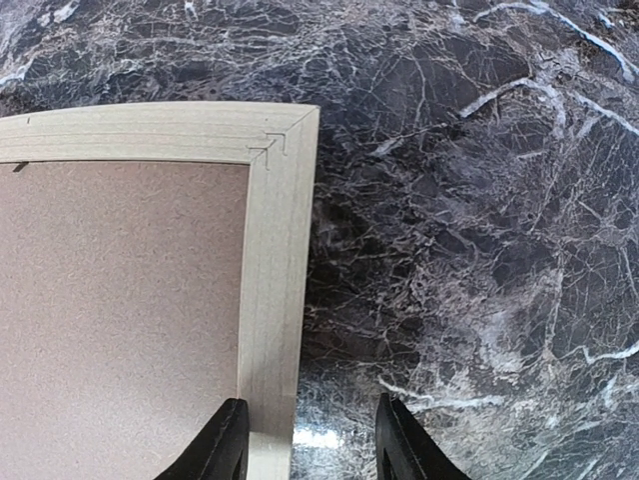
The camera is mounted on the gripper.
Distance, please: fingertips to the marble. Tell me briefly. Measured from the fingertips, the marble is 79mm away.
